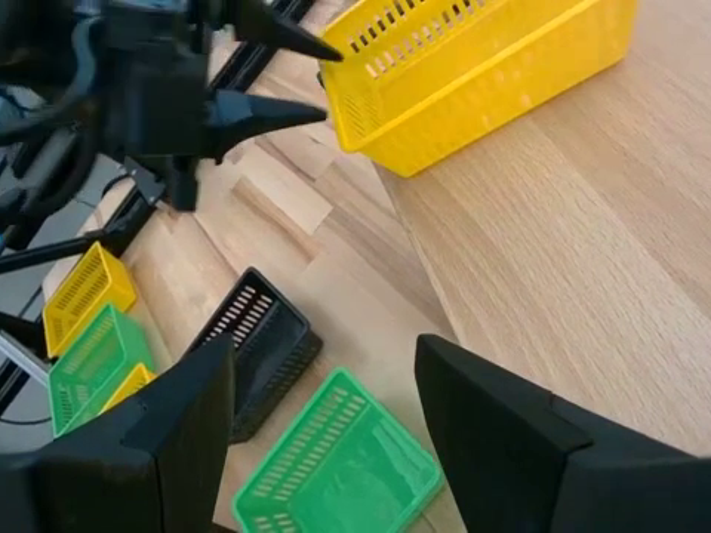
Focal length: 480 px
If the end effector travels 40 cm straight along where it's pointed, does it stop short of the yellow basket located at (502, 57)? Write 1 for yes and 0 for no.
0

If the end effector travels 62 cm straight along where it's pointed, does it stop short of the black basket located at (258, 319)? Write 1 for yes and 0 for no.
0

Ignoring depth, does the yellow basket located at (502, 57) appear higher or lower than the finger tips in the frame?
higher

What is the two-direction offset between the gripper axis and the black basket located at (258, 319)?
left: 4.3 cm, down: 17.7 cm

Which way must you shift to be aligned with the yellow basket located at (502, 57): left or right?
right

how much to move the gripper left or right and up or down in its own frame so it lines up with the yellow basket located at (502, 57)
right: 9.2 cm, up: 7.2 cm

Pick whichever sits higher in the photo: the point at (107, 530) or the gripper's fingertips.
the gripper's fingertips

